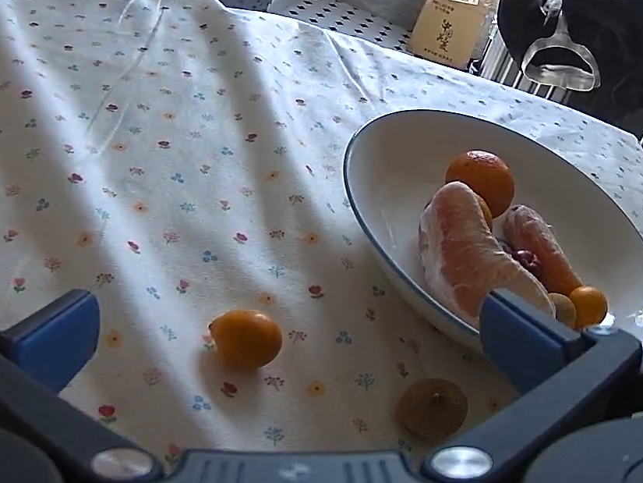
- Let me know the depth of the small orange @ [249, 338]. I need it in centimeters.
- 22 cm
- How wide should I open the fingers to get around the small orange @ [249, 338] (centimeters)?
- 3 cm
- Report the point-to-point distance between the small orange @ [249, 338] and the peeled segment @ [464, 264]. I need it in centimeters.
- 11 cm
